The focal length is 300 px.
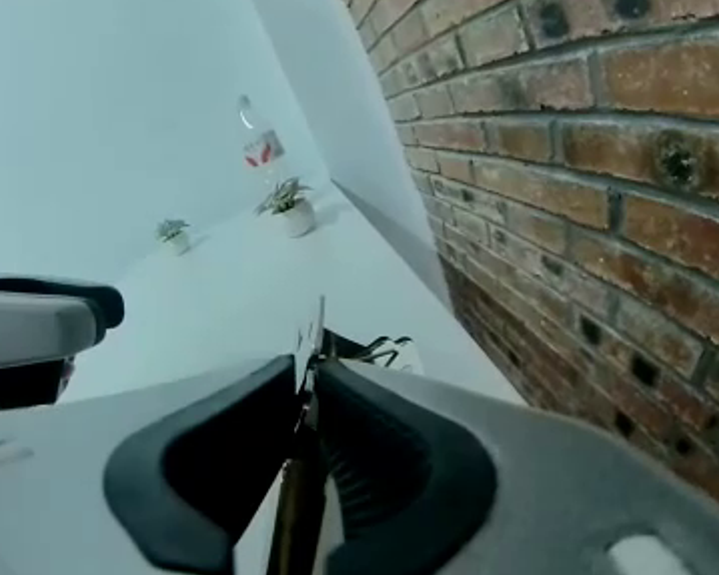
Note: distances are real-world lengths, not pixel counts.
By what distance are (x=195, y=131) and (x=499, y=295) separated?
0.80 metres

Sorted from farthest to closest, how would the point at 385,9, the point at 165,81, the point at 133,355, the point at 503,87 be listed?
the point at 165,81, the point at 385,9, the point at 133,355, the point at 503,87

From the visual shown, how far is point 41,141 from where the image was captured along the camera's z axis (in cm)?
54.2

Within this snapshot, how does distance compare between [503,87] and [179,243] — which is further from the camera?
[179,243]

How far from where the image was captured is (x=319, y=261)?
13.18 inches

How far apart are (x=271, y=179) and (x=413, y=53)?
1.037ft

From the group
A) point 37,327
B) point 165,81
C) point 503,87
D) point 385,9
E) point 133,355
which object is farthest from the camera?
point 165,81

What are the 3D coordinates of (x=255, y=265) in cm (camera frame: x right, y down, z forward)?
(-14.1, -2.7, 39.8)

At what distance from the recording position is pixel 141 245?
0.75 meters

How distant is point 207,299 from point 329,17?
2.127 ft

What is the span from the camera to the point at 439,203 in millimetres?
639

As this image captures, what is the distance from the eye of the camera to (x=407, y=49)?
0.41m

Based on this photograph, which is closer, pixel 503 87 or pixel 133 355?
pixel 503 87

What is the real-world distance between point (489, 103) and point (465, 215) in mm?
251

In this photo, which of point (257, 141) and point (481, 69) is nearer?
point (481, 69)

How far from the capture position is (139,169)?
2.143 feet

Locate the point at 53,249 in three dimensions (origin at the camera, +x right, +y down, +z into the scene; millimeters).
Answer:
(-999, -69, 703)

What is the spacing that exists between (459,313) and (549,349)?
38.1 cm

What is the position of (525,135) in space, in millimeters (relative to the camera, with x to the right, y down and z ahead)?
(195, -161, 302)

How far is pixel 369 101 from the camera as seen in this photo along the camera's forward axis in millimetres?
617

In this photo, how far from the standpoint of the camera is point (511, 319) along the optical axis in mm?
568

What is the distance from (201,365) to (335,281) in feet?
0.49

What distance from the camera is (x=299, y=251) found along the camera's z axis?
37.8cm
